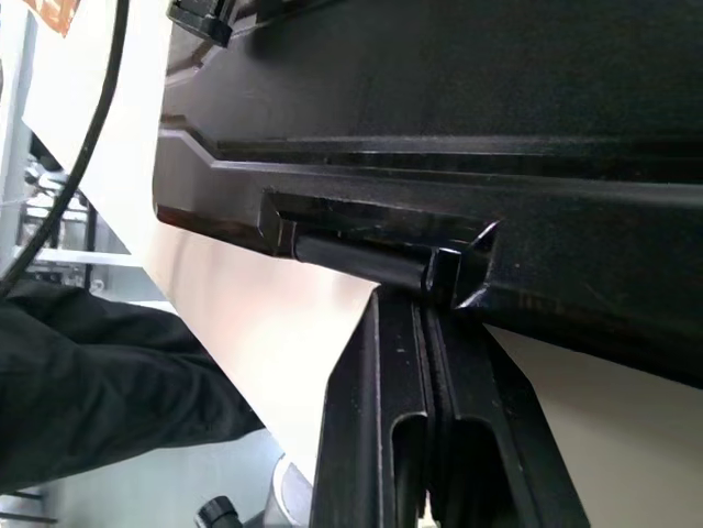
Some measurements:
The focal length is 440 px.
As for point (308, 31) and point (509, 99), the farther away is point (308, 31).
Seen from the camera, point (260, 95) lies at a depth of 11 centimeters.
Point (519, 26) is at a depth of 7 centimeters.
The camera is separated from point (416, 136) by 8 centimeters.
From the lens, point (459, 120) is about 7 centimeters away.
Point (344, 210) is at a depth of 8 centimeters.
